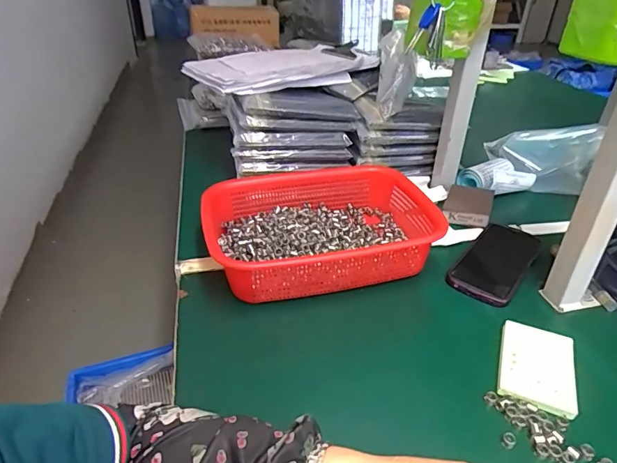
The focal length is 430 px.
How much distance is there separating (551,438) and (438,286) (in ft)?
0.708

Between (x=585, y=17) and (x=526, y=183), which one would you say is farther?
(x=526, y=183)

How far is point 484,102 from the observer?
1.714 metres

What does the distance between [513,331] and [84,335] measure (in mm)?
1736

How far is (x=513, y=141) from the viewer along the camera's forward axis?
878 millimetres

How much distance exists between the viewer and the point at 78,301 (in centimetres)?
176.0

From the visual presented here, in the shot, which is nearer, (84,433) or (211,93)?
(84,433)

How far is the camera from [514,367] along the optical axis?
1.394 feet

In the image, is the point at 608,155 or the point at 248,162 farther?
the point at 248,162

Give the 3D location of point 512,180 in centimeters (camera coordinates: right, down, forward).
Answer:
(35.2, -8.9, 73.9)

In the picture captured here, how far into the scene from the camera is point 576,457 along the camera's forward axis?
13.80 inches

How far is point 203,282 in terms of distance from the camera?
0.549 metres

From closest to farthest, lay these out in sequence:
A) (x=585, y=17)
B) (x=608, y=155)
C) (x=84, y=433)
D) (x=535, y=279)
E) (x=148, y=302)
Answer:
1. (x=84, y=433)
2. (x=585, y=17)
3. (x=608, y=155)
4. (x=535, y=279)
5. (x=148, y=302)

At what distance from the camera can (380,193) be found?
659mm

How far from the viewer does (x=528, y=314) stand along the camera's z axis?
19.81 inches

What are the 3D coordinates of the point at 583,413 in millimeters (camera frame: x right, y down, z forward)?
(251, 165, 389)

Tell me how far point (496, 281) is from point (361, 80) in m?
0.444

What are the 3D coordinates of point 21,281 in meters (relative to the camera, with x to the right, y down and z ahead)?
(-1.127, 0.196, 1.744)

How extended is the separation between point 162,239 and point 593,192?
1.708 metres

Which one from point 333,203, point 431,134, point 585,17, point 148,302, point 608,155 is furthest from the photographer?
point 148,302

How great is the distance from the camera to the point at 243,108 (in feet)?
2.205

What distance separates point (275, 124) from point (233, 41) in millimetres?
735

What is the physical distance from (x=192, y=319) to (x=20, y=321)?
1.568m
